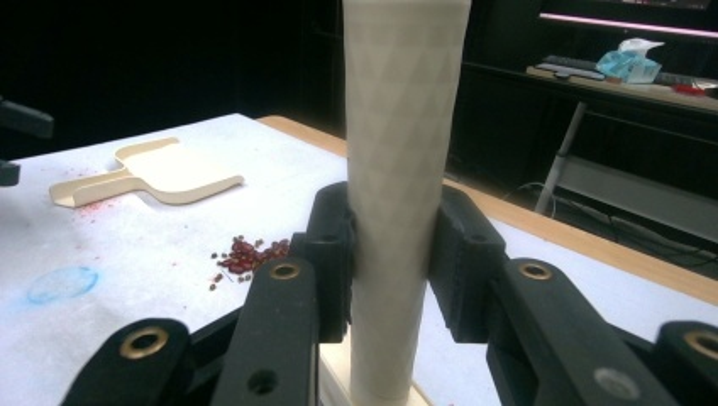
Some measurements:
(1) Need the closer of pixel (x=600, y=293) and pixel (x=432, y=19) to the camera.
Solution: Pixel (x=432, y=19).
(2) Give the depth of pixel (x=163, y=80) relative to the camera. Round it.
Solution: 119 cm.
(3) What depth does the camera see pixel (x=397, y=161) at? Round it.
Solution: 8 cm.
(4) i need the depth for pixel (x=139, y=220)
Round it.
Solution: 40 cm.
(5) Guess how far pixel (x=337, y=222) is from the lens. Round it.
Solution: 8 cm.
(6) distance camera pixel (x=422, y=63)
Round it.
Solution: 7 cm.
